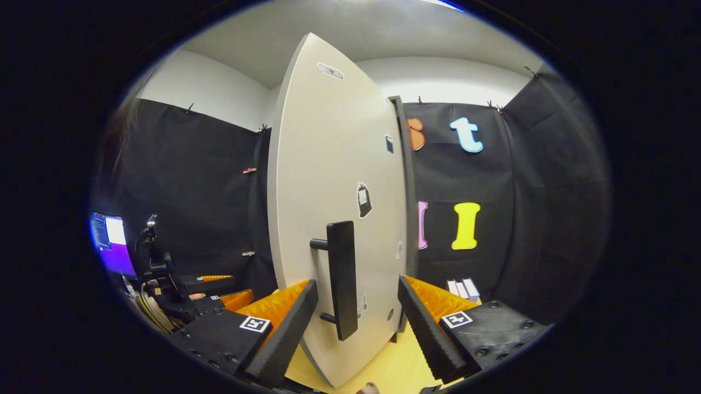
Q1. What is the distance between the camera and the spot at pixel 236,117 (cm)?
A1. 136.7

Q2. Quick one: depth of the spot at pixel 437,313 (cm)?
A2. 7.7

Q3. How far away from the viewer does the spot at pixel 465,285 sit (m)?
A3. 0.480

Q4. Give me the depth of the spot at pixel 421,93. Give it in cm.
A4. 99.6

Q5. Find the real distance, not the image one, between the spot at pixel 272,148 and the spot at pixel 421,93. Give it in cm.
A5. 134.6

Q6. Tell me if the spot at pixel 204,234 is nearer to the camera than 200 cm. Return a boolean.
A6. true

